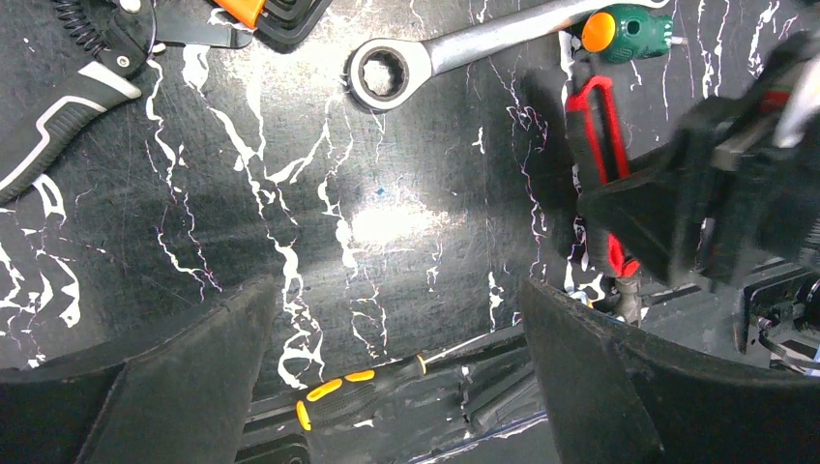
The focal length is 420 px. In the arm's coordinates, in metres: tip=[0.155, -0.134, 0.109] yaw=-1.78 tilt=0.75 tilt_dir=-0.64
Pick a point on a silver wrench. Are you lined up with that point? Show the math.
Silver wrench: pixel (386, 73)
Spot straight below the gripper: (336, 234)
Error right in the image ~ 0.030 m
Error up in the image ~ 0.088 m
Image right, in the arm's axes = (cos(yaw), sin(yaw)) = (cos(-1.78), sin(-1.78)) = (-0.208, -0.978)
Image up, in the arm's axes = (-sin(yaw), cos(yaw)) = (0.978, -0.208)
Move = error right * image right + error up * image up = 0.030 * (-0.208, -0.978) + 0.088 * (0.978, -0.208) = (0.080, -0.048) m
New position = tip + move = (0.155, -0.134) + (0.080, -0.048) = (0.235, -0.182) m
Length of the move = sqrt(0.080**2 + (-0.048)**2) = 0.093 m
Lined up (within 0.02 m)? 0.093 >= 0.02, so no
